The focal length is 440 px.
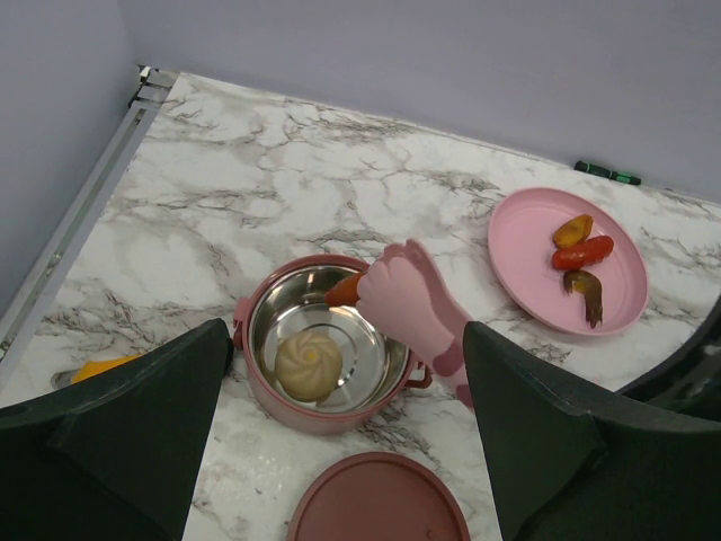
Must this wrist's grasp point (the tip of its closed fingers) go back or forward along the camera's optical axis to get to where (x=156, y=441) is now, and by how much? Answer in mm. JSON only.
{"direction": "back", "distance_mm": 50}

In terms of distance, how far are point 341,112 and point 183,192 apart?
23.9 cm

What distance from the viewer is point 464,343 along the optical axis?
0.153 meters

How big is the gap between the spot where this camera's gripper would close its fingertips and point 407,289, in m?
0.109

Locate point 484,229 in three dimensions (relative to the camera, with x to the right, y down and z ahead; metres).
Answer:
(0.147, -0.057, 0.538)

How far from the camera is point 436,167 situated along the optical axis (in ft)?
1.884

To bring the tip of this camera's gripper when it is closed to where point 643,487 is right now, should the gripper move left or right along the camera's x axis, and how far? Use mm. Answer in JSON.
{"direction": "right", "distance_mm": 43}

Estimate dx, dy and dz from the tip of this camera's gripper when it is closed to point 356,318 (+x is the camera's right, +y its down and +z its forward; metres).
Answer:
(-0.001, 0.023, 0.290)

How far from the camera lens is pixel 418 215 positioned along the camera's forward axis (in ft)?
1.732

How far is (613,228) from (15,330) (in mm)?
658

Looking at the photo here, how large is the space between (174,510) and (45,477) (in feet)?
0.169

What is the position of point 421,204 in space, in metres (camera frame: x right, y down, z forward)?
(0.070, -0.087, 0.538)

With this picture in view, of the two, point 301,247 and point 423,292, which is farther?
point 301,247

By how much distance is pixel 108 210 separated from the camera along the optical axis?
45.2cm

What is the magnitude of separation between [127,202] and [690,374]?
1.603ft

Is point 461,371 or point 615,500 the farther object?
point 461,371

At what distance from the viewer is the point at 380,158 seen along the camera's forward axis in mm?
563

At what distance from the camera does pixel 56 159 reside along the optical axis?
450mm

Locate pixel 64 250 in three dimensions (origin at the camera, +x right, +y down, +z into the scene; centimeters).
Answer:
(-30.1, -2.5, 43.9)

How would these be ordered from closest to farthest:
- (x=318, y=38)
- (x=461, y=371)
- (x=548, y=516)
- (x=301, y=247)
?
1. (x=548, y=516)
2. (x=461, y=371)
3. (x=301, y=247)
4. (x=318, y=38)

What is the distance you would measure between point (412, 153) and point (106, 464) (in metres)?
0.546

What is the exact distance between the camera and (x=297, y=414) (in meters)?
0.335

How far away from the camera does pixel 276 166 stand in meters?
0.524

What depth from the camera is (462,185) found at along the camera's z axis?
1.859ft

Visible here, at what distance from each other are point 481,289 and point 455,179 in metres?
0.160

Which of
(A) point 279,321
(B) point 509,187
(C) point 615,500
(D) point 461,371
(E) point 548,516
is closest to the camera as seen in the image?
(C) point 615,500

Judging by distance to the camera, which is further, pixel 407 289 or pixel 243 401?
pixel 243 401
